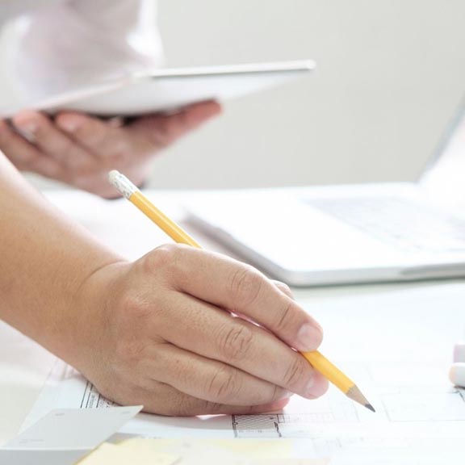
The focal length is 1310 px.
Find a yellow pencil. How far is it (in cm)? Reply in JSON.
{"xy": [188, 240], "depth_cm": 66.1}
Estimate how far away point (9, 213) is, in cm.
69.7
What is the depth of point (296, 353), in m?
0.608
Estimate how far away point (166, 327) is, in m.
0.608
